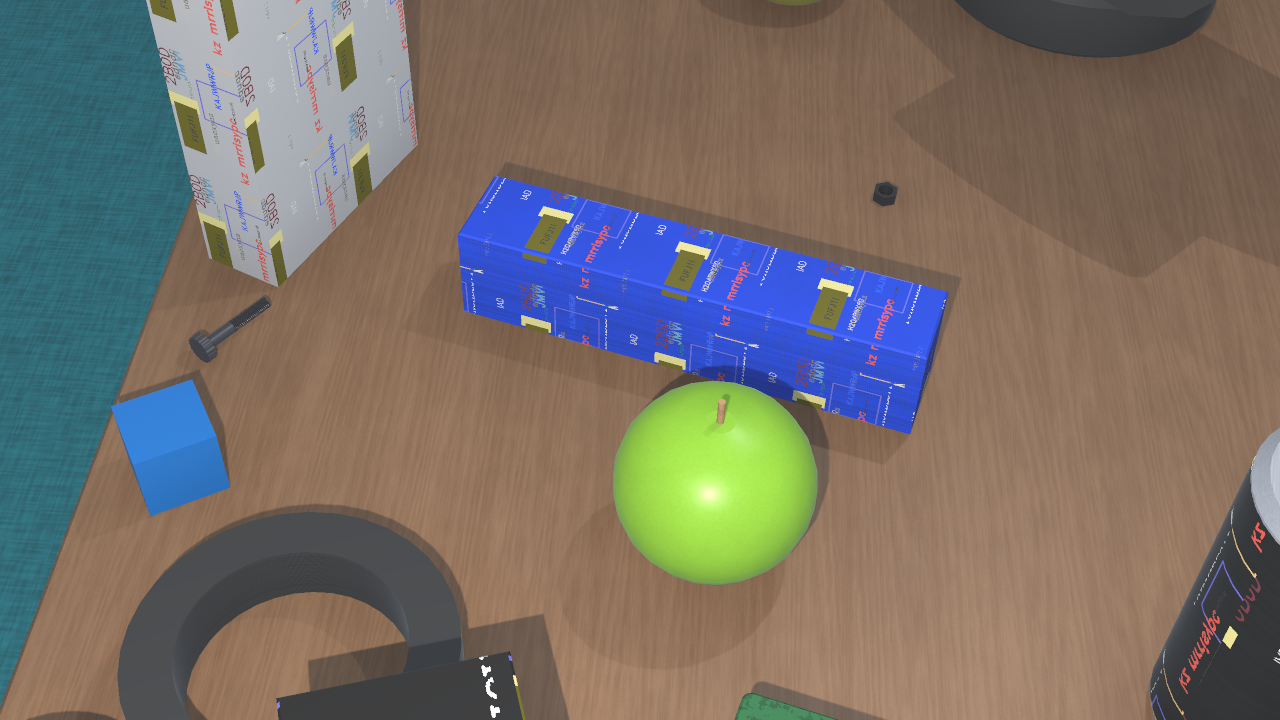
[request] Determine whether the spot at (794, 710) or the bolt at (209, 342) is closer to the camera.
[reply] That's the spot at (794, 710).
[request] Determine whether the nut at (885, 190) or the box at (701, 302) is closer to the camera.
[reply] That's the box.
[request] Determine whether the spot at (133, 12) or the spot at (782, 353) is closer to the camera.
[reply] That's the spot at (782, 353).
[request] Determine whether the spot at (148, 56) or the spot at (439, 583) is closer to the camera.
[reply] That's the spot at (439, 583).
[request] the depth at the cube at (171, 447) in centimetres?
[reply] The camera is 57.3 cm from the cube at (171, 447).
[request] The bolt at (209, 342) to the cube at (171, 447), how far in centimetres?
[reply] About 7.2 cm apart.
